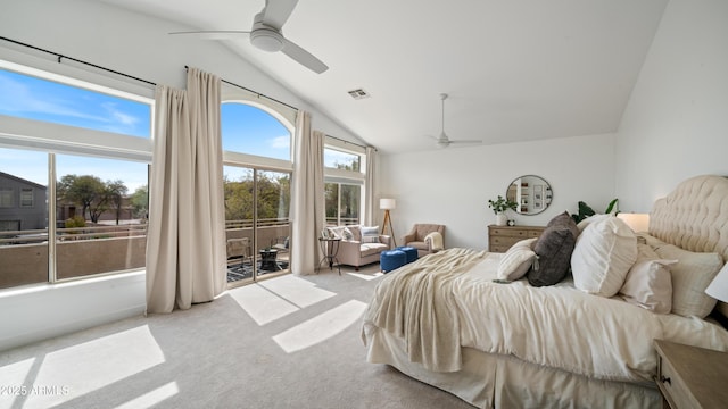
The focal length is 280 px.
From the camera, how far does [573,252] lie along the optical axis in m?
2.03

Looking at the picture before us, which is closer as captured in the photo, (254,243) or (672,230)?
(672,230)

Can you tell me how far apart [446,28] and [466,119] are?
2.36 metres

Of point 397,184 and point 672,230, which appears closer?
point 672,230

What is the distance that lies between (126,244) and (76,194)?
2.44ft

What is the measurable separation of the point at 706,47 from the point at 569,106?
2.72 meters

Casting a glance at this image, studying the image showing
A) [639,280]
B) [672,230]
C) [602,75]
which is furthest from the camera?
[602,75]

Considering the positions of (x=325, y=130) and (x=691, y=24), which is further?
(x=325, y=130)

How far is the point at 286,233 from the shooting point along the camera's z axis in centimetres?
529

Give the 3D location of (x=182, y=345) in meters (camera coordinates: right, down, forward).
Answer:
(-1.69, 1.32, 2.61)

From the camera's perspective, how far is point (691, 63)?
228 cm

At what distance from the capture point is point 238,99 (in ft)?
14.3

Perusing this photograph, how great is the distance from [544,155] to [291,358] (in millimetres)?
5975

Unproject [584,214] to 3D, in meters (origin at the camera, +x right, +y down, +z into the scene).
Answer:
(4.08, 0.18, 5.19)

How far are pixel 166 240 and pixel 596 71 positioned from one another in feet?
19.4

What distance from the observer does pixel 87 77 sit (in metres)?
2.95

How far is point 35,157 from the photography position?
2799 mm

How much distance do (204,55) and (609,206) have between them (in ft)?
22.5

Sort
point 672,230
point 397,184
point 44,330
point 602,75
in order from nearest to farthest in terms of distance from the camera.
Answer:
point 672,230, point 44,330, point 602,75, point 397,184

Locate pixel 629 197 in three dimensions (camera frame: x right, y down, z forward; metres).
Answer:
(3.96, -0.11, 4.18)

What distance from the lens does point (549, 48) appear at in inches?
134

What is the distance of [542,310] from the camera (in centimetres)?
172

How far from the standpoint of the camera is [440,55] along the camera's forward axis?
3689 millimetres
